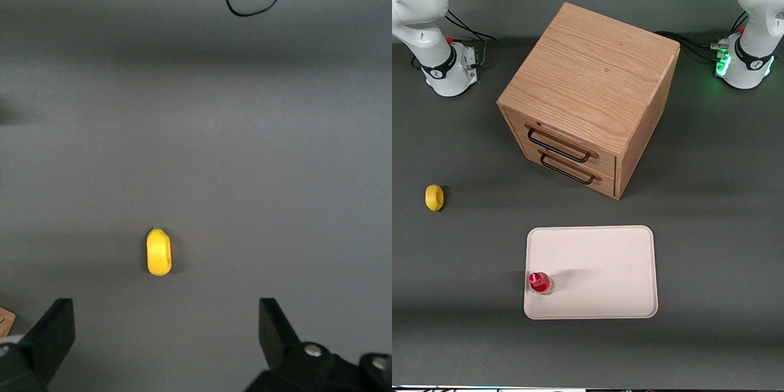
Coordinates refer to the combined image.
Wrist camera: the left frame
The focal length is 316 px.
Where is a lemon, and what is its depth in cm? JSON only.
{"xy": [159, 251], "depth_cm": 55.0}
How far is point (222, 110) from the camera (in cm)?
56.3
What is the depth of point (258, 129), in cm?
56.9
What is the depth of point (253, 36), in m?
0.544
